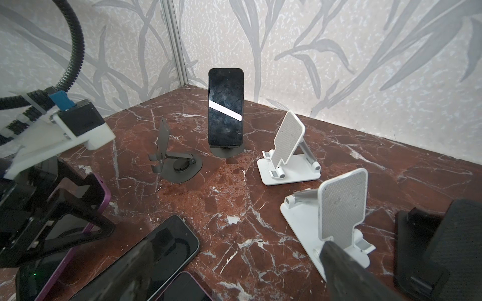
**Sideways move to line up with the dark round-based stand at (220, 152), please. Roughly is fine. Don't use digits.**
Four centimetres to the left.

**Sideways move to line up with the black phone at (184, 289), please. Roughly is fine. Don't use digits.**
Six centimetres to the left.

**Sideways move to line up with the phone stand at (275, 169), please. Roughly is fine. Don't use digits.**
Seven centimetres to the right.

